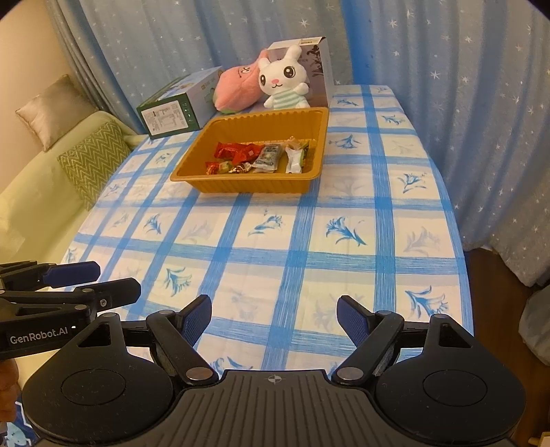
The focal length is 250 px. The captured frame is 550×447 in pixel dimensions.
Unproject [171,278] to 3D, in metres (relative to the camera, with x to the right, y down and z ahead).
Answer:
(-0.163, 0.064, 0.381)

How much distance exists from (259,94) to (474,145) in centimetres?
72.0

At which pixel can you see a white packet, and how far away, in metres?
(294, 160), 0.451 metres

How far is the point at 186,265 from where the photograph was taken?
391 millimetres

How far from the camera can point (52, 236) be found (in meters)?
1.041

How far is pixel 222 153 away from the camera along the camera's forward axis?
51.1 cm

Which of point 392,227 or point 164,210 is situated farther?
point 164,210

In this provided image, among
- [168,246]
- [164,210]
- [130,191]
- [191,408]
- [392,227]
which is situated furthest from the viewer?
[130,191]

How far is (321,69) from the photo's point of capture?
0.527m

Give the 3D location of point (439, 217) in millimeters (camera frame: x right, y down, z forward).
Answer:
(253, -32, 335)

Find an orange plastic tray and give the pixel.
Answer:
[318, 144]

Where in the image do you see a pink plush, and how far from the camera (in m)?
(237, 86), 0.619 m

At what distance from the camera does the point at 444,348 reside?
0.060m

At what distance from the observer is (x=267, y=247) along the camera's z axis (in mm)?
378

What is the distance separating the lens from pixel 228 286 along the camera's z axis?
351 mm

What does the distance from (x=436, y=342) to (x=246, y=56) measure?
1.010m

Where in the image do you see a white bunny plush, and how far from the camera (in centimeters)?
(284, 81), 51.0 centimeters

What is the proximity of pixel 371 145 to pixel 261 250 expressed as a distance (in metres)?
0.307

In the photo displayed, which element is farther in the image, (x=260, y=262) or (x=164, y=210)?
(x=164, y=210)

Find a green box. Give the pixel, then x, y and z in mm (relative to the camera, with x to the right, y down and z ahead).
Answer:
(172,113), at (-297, -362, 646)

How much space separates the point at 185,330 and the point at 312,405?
65 mm

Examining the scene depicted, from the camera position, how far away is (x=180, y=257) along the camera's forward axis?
404 mm

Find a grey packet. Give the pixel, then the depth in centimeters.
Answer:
[268,156], 47.2 centimeters
